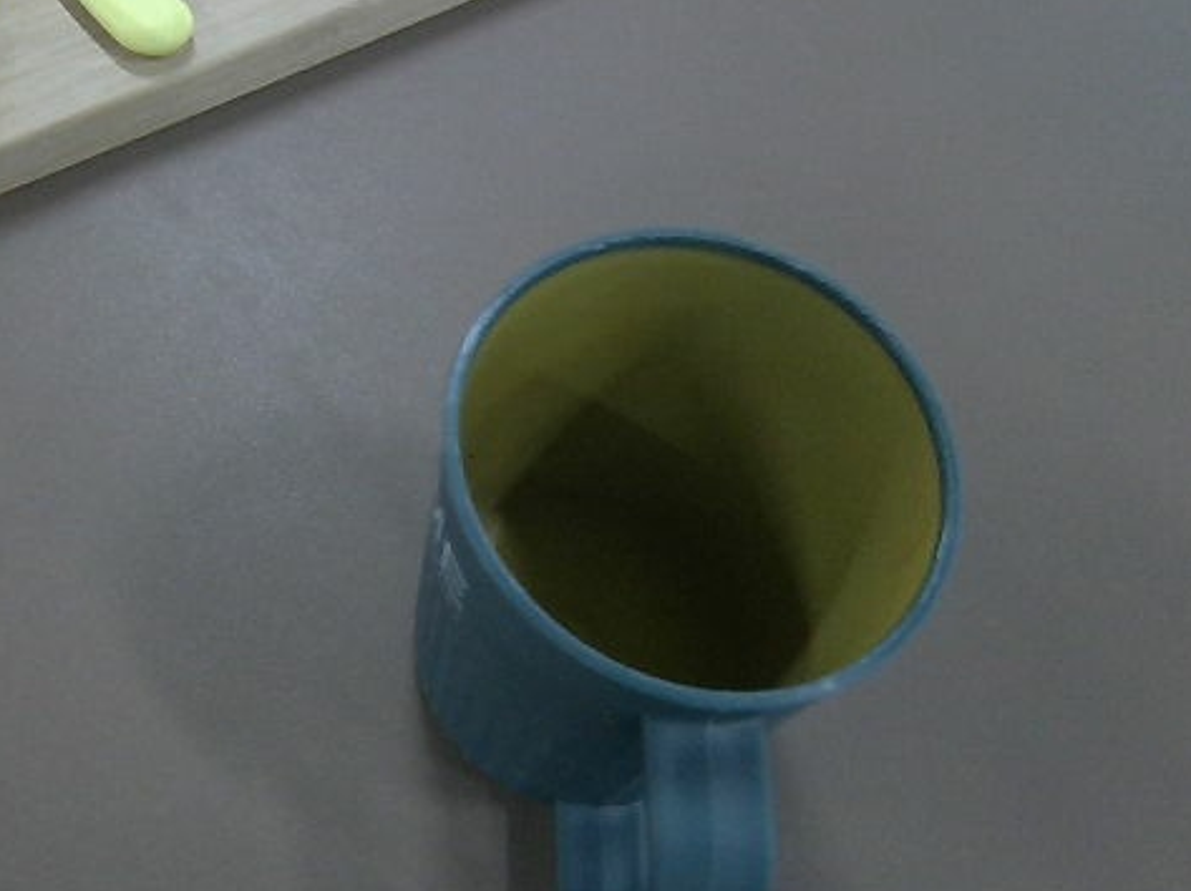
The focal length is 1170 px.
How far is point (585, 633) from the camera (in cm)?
26.0
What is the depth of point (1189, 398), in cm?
31.8
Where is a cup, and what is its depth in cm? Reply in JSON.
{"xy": [696, 514], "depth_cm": 26.1}
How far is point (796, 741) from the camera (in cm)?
26.0
